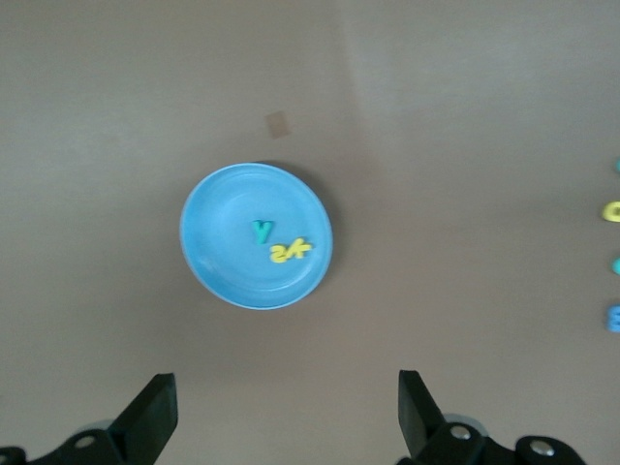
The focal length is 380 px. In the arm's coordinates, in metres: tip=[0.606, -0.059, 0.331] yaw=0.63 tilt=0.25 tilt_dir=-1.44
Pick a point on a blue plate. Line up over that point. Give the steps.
Blue plate: pixel (229, 265)
Spot straight below the gripper: (336, 205)
Error right in the image ≈ -0.148 m
Error up in the image ≈ -0.085 m
Image right, in the arm's axes = (cos(yaw), sin(yaw)) = (cos(0.63), sin(0.63)) = (0.808, 0.589)
Image up, in the arm's axes = (-sin(yaw), cos(yaw)) = (-0.589, 0.808)
Move = error right * image right + error up * image up = -0.148 * (0.808, 0.589) + (-0.085) * (-0.589, 0.808) = (-0.070, -0.156) m
Goal = tip + move = (0.606, -0.059) + (-0.070, -0.156) = (0.536, -0.215) m
Distance to move = sqrt((-0.070)^2 + (-0.156)^2) = 0.171 m
Lined up before the move (within 0.02 m)? 0.171 >= 0.02, so no
